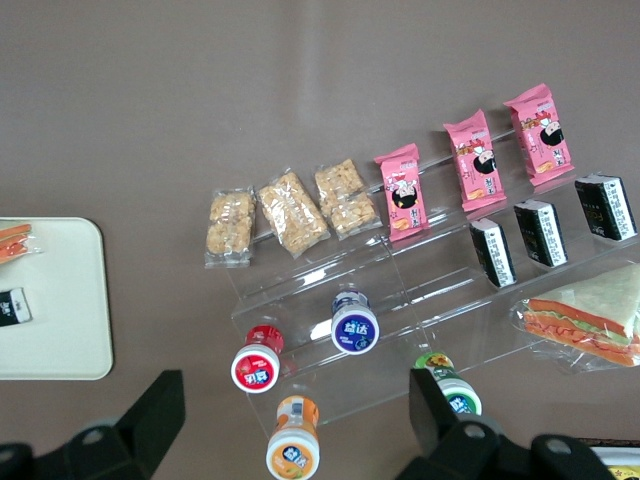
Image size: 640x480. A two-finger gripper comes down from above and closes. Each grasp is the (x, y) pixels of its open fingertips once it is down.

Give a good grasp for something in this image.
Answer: [[378, 208], [425, 198]]

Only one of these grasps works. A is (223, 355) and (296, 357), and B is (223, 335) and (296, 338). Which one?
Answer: A

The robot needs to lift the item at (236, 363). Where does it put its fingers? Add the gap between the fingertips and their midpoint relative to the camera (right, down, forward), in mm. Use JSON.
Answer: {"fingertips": [[228, 363], [292, 363]], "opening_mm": 79, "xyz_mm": [-79, 152, 474]}

